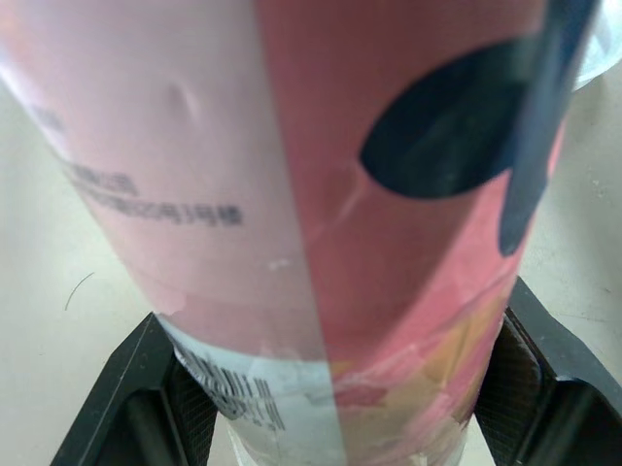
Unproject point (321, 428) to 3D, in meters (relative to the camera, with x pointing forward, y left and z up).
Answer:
(0.057, -0.001, -0.029)

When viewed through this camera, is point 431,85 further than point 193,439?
No

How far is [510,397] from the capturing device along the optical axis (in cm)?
6.4

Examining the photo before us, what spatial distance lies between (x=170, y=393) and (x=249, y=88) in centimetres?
4.9

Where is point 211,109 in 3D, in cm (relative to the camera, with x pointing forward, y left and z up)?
(3.9, 1.0, 1.3)

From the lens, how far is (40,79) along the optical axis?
0.043 metres

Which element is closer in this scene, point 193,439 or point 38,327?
point 193,439

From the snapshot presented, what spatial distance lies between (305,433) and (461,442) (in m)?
0.036

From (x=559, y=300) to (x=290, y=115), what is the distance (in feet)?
0.399

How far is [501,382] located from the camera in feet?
0.216

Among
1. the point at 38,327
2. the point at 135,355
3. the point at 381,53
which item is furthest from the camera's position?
the point at 38,327

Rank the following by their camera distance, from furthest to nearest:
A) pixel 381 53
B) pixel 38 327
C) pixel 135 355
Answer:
pixel 38 327, pixel 135 355, pixel 381 53

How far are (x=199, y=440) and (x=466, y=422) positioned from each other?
49 millimetres

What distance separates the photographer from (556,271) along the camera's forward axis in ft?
0.413

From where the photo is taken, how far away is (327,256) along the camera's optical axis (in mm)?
48

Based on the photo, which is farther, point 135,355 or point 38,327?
point 38,327

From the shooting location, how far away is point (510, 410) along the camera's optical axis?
0.064m

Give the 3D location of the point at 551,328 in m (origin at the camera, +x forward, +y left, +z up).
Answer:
(0.063, -0.040, -0.016)

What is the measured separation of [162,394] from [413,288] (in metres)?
0.042

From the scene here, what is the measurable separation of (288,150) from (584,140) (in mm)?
150

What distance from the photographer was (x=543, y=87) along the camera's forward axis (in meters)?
0.051

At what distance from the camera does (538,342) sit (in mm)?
60

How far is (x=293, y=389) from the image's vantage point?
0.180ft
